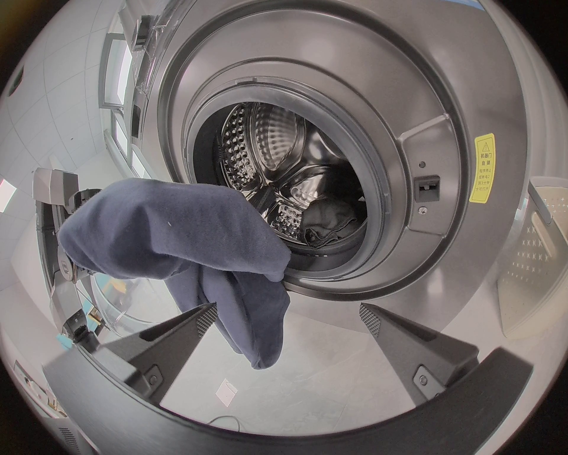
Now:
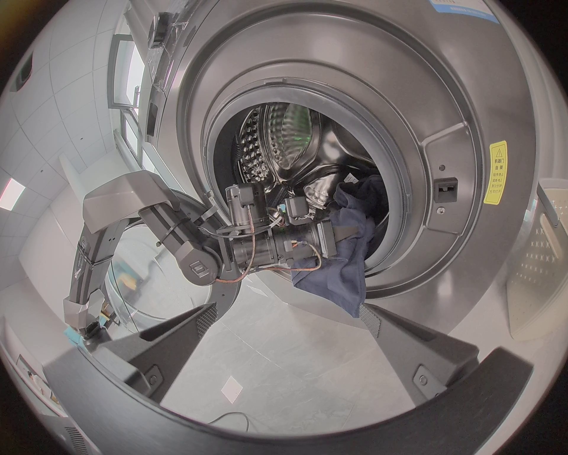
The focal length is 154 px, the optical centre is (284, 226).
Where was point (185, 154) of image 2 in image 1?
[167, 156]
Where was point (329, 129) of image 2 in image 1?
[314, 129]
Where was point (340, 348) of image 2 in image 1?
[329, 350]
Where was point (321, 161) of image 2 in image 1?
[307, 161]
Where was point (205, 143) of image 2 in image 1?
[184, 144]
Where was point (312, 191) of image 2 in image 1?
[299, 192]
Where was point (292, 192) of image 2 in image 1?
[279, 193]
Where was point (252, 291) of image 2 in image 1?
hidden
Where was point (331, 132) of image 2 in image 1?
[316, 133]
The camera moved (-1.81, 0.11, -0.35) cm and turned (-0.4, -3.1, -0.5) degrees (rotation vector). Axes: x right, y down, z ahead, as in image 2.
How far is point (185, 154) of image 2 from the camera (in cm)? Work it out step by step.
In image 1: (167, 156)
Lens distortion: too large to triangulate
Estimated depth: about 25.5 cm
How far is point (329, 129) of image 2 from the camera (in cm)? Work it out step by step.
In image 1: (314, 129)
Lens distortion: too large to triangulate
Estimated depth: about 34.7 cm
